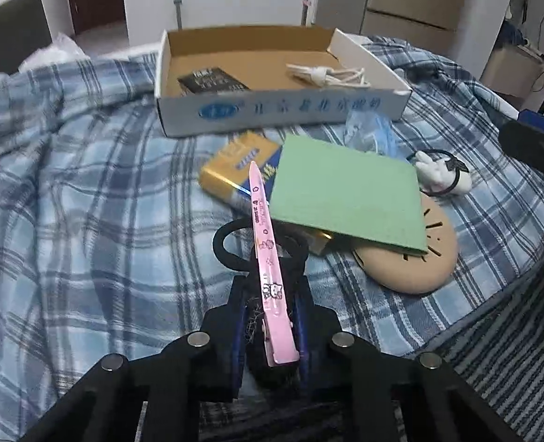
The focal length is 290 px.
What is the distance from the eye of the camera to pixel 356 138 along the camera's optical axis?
0.729ft

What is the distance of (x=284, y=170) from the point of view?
168 mm

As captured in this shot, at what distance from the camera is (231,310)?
3.59 inches

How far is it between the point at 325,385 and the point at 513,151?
0.133 metres

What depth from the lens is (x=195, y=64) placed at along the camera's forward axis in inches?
11.98

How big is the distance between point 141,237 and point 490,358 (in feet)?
0.695

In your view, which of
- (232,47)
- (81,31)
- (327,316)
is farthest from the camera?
(81,31)

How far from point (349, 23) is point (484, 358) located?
4.143ft

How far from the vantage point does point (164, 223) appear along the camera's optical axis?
174 mm

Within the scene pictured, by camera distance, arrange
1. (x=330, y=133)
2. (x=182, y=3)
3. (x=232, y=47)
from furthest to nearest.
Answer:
(x=182, y=3), (x=232, y=47), (x=330, y=133)

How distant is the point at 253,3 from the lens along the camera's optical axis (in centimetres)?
109.4

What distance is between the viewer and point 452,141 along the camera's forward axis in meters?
0.257

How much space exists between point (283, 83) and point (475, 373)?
309mm

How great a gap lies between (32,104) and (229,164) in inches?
8.90

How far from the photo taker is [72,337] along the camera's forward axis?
12.0 cm

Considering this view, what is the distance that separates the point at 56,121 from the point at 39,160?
46 millimetres

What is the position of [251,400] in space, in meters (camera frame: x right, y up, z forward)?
(-0.009, -0.085, 0.117)

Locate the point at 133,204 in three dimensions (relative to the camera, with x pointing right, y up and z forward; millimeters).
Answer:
(-95, 11, 181)

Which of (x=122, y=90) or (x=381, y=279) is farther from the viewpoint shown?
(x=122, y=90)

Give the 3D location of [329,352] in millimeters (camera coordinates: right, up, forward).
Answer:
(16, -37, 74)

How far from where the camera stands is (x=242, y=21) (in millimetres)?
1160

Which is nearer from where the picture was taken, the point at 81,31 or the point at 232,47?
the point at 232,47

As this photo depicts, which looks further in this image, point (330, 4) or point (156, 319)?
point (330, 4)
